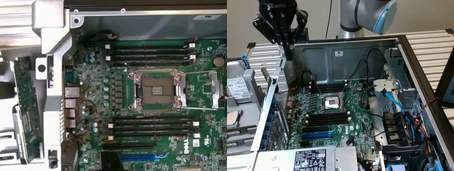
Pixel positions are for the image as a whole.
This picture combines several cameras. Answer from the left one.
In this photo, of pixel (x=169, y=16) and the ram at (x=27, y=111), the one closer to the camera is pixel (x=169, y=16).
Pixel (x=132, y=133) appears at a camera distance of 14.3 in.
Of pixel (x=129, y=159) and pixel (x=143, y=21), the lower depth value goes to pixel (x=143, y=21).
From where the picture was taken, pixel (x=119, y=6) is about 8.4 in away.
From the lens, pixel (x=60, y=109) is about 8.3 in away.
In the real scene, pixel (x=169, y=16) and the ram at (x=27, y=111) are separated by 9.6 in, point to point.
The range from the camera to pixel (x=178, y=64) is 14.7 in.
